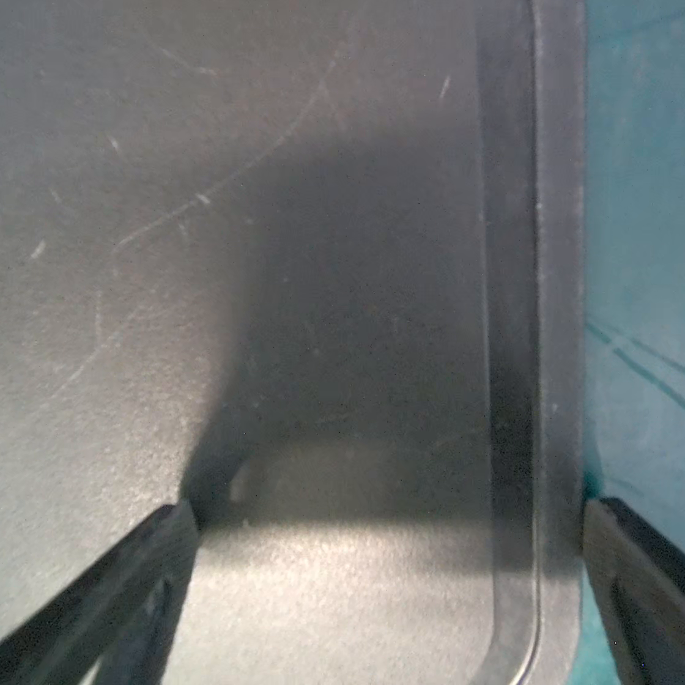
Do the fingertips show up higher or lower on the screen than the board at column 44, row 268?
lower
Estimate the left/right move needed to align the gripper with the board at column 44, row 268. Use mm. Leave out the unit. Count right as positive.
-72
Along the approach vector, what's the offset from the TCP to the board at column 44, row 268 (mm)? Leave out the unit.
19
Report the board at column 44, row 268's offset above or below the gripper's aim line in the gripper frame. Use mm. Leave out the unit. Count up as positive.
55
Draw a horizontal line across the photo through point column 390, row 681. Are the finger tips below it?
no
